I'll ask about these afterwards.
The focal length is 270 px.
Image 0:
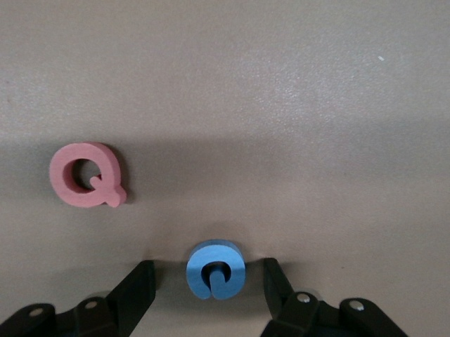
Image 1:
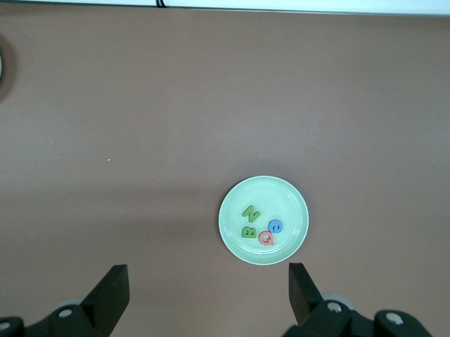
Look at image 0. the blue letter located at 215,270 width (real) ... 30 millimeters
